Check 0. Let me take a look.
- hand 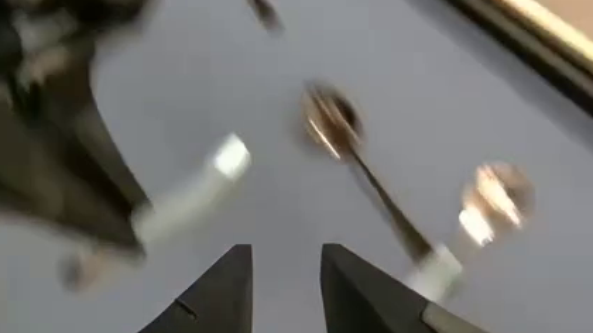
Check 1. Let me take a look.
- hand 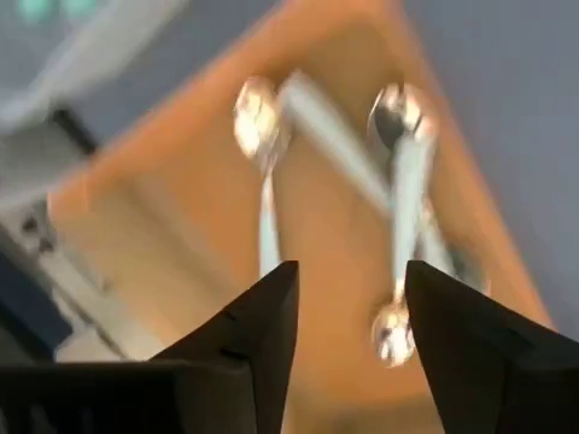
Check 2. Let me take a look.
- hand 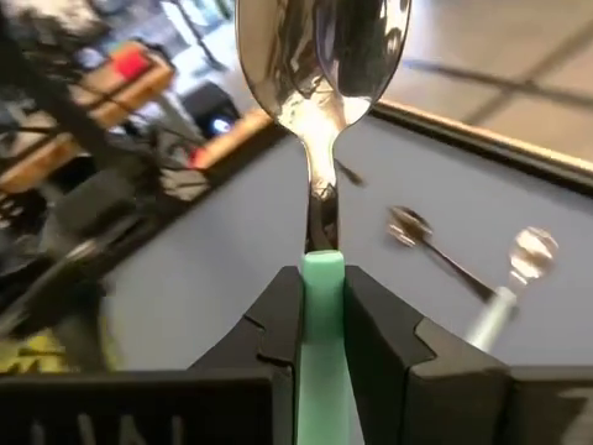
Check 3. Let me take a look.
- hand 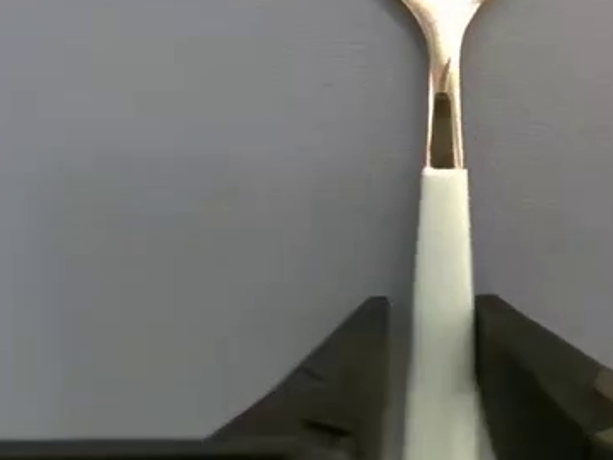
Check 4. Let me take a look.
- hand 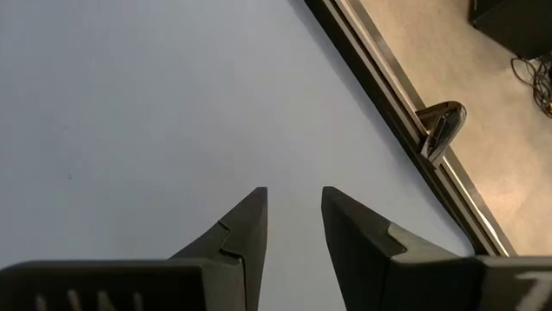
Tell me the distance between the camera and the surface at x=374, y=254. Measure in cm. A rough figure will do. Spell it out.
seven centimetres
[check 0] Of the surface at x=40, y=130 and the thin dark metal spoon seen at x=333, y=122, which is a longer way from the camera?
the thin dark metal spoon seen at x=333, y=122
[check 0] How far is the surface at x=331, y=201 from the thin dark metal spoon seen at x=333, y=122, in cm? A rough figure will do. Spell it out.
six centimetres
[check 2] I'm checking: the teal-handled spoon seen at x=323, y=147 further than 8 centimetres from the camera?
yes
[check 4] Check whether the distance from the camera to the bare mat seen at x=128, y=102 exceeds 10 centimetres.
yes
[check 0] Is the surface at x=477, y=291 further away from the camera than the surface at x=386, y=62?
no
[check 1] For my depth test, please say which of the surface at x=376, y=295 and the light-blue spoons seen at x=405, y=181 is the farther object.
the surface at x=376, y=295
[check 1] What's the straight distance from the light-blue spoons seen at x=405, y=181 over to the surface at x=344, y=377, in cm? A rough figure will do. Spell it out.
eighteen centimetres
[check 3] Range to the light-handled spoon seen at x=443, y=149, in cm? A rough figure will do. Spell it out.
ten centimetres
